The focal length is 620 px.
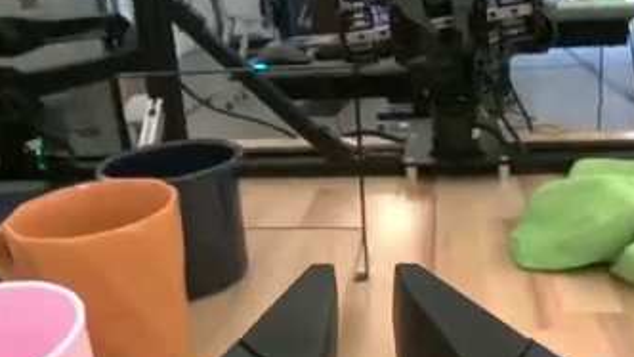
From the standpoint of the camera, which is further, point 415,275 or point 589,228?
point 589,228

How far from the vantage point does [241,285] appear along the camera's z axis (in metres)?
0.433

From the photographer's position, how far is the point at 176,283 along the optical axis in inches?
12.93

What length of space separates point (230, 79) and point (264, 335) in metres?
0.728

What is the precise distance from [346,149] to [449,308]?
27.04 inches

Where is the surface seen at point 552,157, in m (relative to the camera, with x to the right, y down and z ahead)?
(0.285, -0.025, 0.748)

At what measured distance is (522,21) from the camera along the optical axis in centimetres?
57.8

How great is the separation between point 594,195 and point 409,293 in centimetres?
51.5

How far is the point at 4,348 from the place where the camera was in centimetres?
24.9

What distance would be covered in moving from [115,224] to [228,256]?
9.2 centimetres

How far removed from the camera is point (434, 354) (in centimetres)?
8.3

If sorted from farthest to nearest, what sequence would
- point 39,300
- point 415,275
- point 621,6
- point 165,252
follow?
point 621,6 > point 165,252 > point 39,300 > point 415,275

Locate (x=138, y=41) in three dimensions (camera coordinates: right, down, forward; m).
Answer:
(-0.219, -0.169, 0.762)

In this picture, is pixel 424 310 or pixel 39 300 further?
pixel 39 300

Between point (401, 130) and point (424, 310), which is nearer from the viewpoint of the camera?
point (424, 310)

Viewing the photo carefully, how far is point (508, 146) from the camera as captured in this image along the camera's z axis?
758 millimetres

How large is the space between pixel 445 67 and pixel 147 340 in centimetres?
50.1

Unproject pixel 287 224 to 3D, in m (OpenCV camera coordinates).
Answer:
(-0.031, 0.048, 0.644)

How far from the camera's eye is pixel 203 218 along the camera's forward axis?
40.3cm

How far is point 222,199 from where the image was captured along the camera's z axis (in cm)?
41.2

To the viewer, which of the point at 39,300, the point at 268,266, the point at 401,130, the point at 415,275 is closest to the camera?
the point at 415,275

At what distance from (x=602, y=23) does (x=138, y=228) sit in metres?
1.009

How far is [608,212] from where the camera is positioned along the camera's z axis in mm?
514
